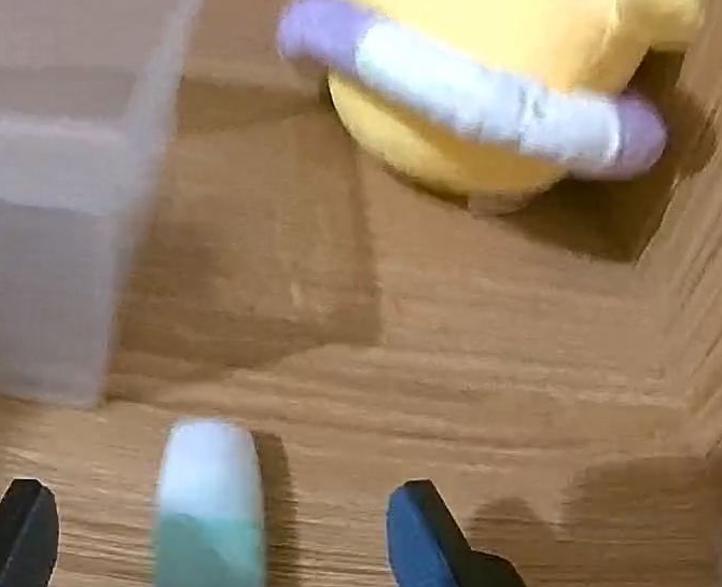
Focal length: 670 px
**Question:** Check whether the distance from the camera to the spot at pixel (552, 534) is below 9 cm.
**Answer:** No.

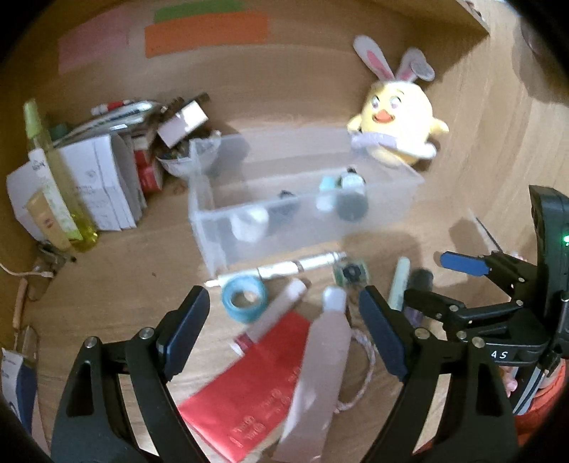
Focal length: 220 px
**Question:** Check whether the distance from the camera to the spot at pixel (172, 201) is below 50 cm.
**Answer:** Yes.

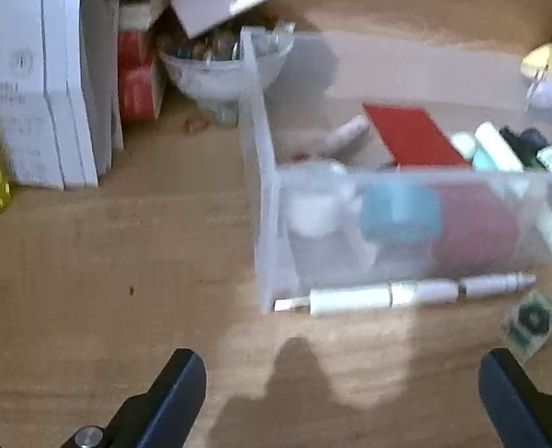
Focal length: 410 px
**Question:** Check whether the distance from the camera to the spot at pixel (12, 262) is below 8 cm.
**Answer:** No.

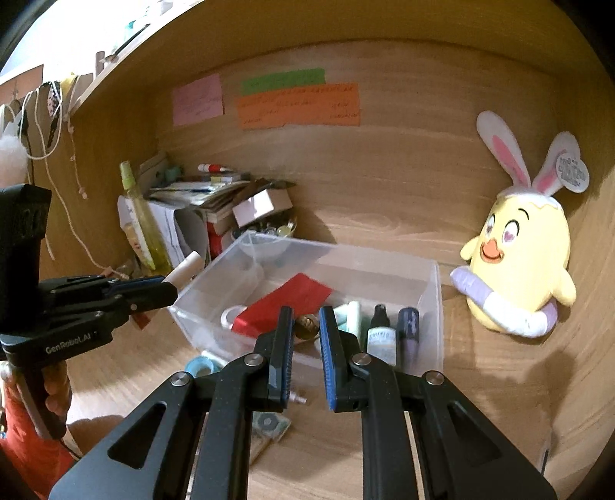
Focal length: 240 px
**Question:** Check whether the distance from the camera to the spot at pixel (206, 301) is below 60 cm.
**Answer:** Yes.

